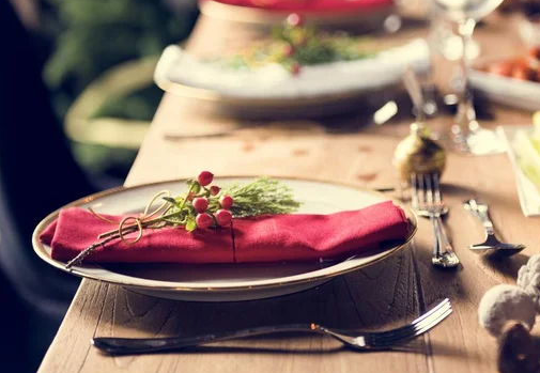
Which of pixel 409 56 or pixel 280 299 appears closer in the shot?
pixel 280 299

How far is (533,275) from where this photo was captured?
726mm

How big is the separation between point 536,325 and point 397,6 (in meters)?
1.49

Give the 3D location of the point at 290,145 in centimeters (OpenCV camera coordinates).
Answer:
(3, -6, 126)

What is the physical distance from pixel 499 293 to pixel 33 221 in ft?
3.48

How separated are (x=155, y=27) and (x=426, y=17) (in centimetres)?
176

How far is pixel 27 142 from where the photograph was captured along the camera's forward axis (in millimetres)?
1609

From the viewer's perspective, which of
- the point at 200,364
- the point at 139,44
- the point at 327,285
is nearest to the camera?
the point at 200,364

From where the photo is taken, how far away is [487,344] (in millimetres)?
715

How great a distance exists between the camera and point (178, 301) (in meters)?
0.79

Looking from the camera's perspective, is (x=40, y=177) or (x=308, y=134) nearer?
(x=308, y=134)

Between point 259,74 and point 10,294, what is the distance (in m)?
0.54

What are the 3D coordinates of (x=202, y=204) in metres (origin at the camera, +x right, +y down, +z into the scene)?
(-0.06, 0.02, 0.82)

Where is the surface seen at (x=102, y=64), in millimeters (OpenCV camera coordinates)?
(-699, -508, 3665)

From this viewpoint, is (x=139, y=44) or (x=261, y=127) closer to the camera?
(x=261, y=127)

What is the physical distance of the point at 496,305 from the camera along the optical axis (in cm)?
69

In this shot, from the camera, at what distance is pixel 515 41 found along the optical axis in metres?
1.86

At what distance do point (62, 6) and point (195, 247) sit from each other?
2.97 metres

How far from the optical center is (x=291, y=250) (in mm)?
797

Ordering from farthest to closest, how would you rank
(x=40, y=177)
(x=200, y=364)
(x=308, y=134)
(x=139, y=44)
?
(x=139, y=44) > (x=40, y=177) > (x=308, y=134) > (x=200, y=364)

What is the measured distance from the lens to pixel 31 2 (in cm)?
357

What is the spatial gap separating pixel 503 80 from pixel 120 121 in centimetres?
240

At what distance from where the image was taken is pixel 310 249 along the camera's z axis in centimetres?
80
